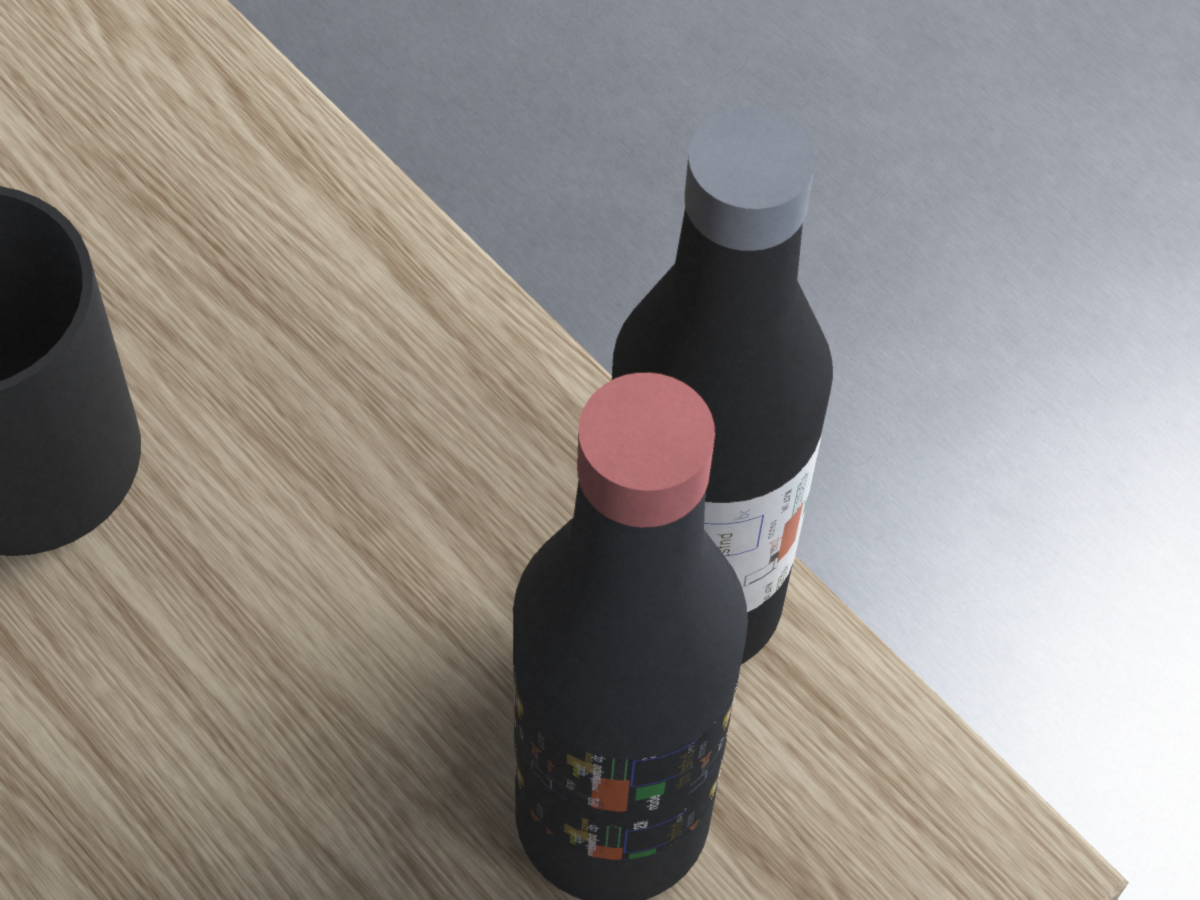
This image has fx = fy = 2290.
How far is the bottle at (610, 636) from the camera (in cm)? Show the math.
Actual size ≈ 5.8 cm
Edges: (513, 636), (745, 636)
Size in pixels = 745 - 513 = 232 px
Depth = focal length * actual size / size in pixels = 2290 * 5.8 / 232 = 57.2 cm
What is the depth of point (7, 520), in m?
0.720
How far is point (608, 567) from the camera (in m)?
0.531
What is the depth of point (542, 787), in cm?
63.1
